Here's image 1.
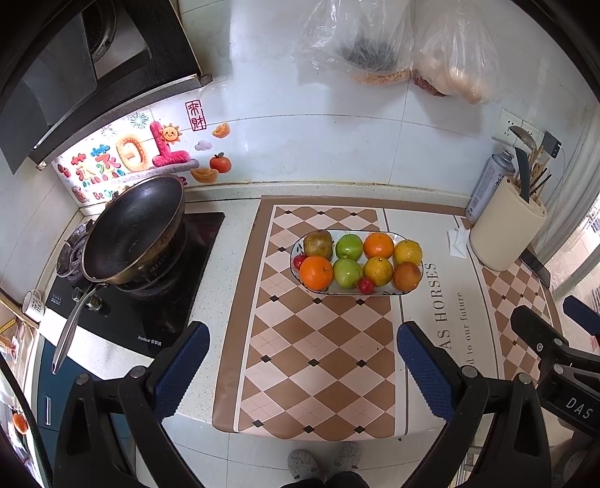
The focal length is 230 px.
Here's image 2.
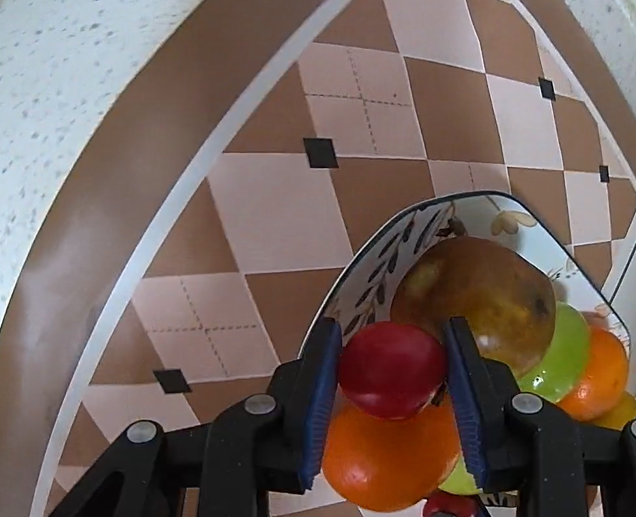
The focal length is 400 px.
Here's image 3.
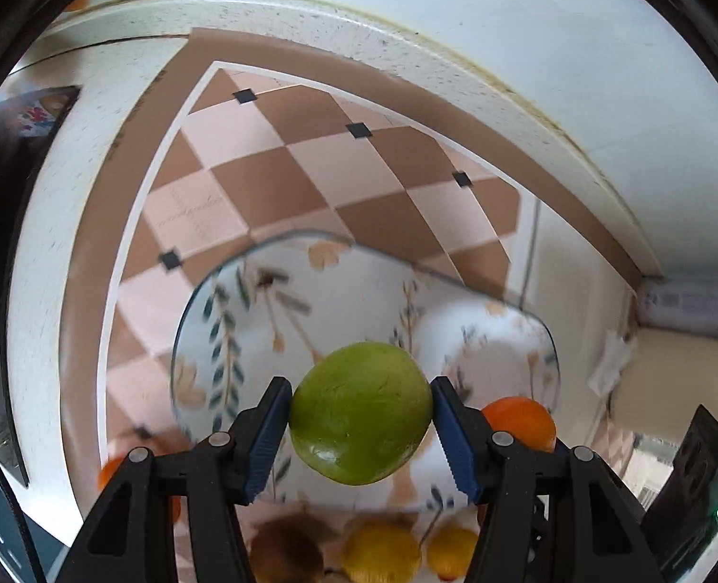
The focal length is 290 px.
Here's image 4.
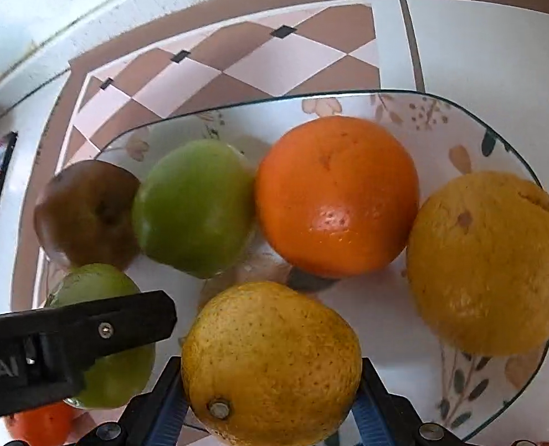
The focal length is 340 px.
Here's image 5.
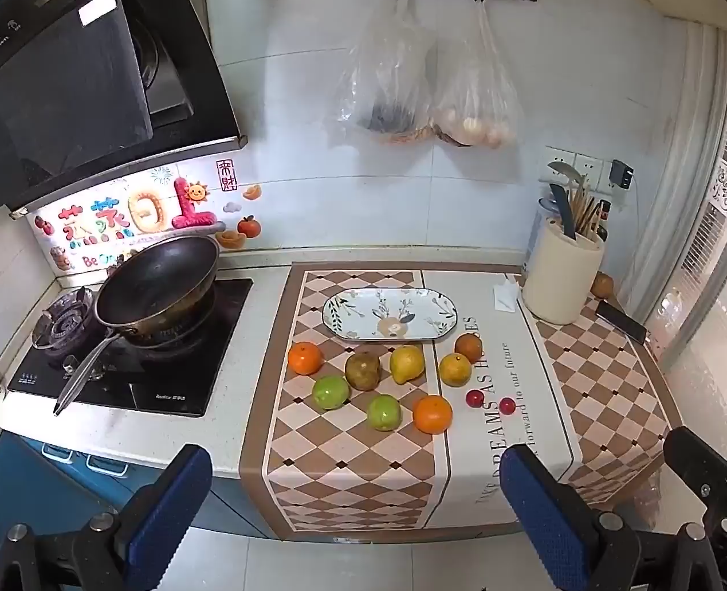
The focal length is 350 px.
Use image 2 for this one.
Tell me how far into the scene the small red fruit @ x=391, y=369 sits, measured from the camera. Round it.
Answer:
10 centimetres
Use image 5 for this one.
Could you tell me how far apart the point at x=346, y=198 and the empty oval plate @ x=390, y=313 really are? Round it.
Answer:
29 centimetres
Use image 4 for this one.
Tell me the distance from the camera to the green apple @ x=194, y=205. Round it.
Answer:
13 centimetres
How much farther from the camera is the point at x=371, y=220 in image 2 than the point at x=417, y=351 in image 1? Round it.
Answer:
9 centimetres
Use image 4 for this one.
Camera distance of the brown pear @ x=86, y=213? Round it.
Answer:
14 centimetres
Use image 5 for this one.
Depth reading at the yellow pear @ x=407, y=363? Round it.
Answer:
59 centimetres
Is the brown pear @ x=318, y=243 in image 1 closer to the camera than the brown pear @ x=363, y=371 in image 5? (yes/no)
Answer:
yes
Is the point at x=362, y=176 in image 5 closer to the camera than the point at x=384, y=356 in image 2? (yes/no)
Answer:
no
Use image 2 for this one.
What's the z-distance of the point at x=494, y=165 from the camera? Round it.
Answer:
19 centimetres
